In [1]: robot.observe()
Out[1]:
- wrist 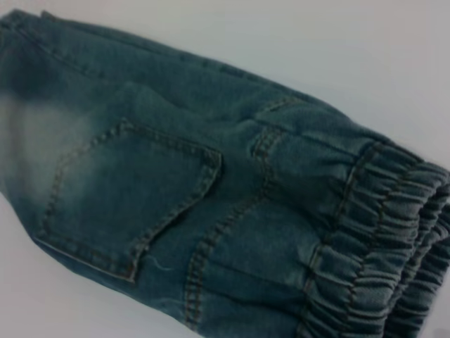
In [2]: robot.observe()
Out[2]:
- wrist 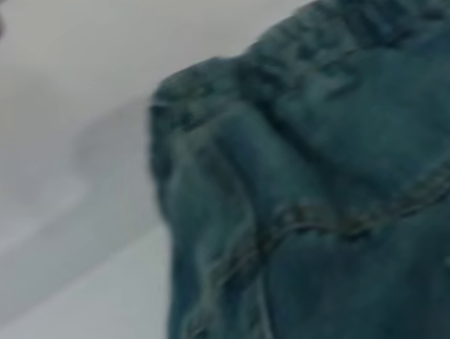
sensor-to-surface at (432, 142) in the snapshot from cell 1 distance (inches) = 11.2
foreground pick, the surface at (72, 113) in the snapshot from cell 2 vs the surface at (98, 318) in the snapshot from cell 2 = surface at (98, 318) in the snapshot from cell 2
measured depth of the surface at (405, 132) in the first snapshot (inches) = 11.6
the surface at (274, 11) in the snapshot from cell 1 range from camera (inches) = 15.4
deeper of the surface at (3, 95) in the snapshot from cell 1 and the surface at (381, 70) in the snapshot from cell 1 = surface at (3, 95) in the snapshot from cell 1
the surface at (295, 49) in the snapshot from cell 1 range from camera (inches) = 14.3
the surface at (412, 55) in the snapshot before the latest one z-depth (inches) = 12.6
